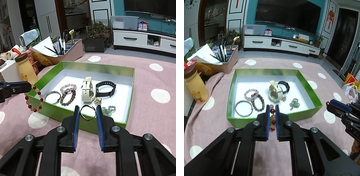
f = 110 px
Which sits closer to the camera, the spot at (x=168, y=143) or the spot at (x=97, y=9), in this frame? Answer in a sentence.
The spot at (x=168, y=143) is closest.
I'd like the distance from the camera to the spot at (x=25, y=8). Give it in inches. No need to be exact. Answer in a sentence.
It's about 102 inches away.
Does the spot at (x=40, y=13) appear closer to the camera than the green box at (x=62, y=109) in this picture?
no
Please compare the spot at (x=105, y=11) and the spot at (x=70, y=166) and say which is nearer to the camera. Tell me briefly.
the spot at (x=70, y=166)
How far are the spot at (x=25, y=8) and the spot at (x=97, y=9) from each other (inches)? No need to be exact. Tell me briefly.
Somewhere around 115 inches.
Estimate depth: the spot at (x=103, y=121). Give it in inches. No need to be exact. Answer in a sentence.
It's about 4 inches away.
